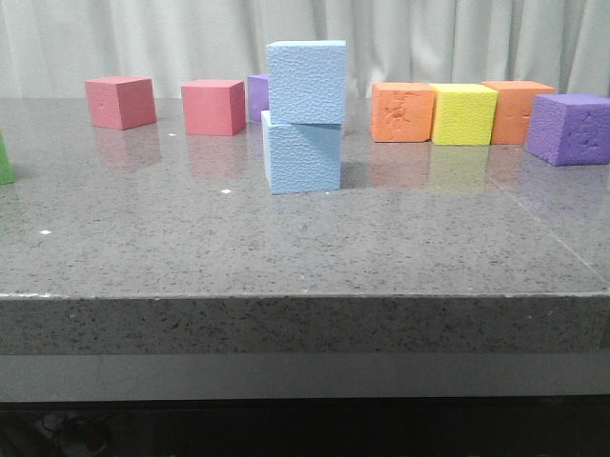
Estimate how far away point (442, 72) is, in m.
0.82
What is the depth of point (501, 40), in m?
0.82
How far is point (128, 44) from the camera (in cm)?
82.8
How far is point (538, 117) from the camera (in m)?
0.47
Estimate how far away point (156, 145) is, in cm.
65.9
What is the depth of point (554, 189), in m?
0.47
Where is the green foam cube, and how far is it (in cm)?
(7, 175), 41.7 cm
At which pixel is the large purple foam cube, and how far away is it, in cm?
(564, 129), 44.3 cm
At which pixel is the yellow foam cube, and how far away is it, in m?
(463, 112), 0.517 m
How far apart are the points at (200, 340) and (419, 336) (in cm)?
12.4
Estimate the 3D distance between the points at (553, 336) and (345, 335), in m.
0.12
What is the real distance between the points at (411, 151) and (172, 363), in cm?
36.9
